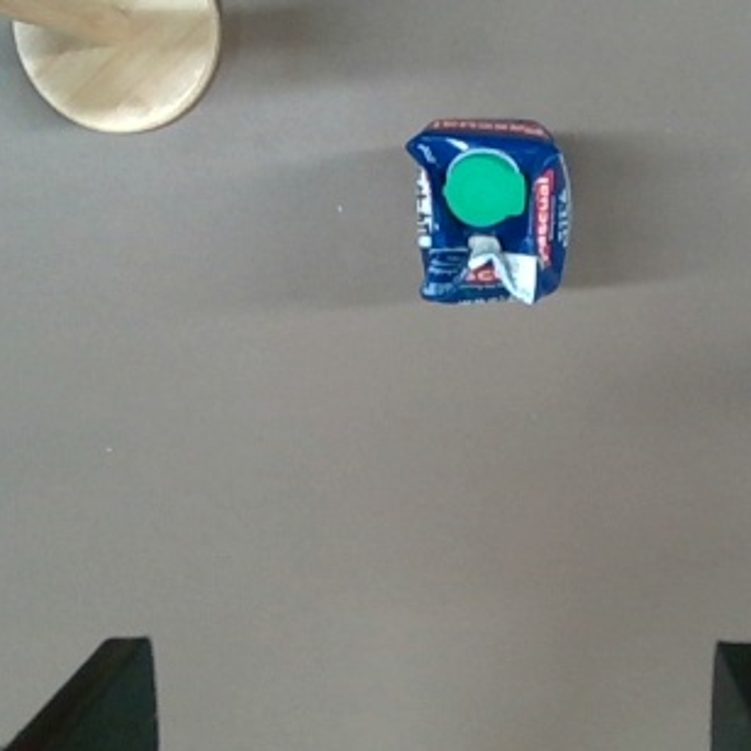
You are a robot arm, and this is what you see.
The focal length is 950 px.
How wide is the green cap where the fingers would close on it (centimeters)? Format: JSON
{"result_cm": 3.4}
